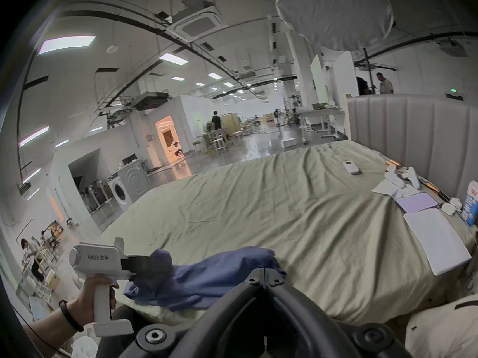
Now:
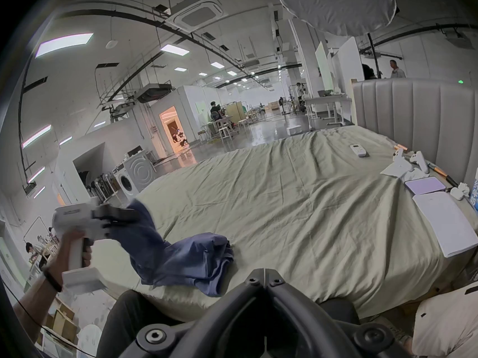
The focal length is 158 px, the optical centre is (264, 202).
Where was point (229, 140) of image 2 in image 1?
[224, 151]
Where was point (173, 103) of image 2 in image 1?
[169, 112]
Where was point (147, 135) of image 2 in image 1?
[142, 143]
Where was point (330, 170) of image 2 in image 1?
[322, 189]
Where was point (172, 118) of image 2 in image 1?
[168, 127]
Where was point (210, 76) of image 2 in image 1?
[207, 87]
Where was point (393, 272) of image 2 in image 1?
[381, 293]
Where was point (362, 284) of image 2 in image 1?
[350, 306]
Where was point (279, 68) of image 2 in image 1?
[275, 80]
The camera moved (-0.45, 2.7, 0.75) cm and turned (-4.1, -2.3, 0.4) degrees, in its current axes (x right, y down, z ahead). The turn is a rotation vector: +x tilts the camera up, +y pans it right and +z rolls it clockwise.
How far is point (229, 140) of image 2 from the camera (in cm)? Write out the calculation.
Match in image 1: (224, 151)
Lens distortion: small
With the camera's turn undone = (224, 151) rotated by (4.1, 2.3, -0.4) degrees = (229, 139)
Parallax in y = 139 - 140 = -1 px, too small to triangulate
Depth ~ 485.7 cm
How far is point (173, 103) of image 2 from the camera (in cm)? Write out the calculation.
Match in image 1: (169, 112)
Lens distortion: too large to triangulate
Depth ~ 575.4 cm
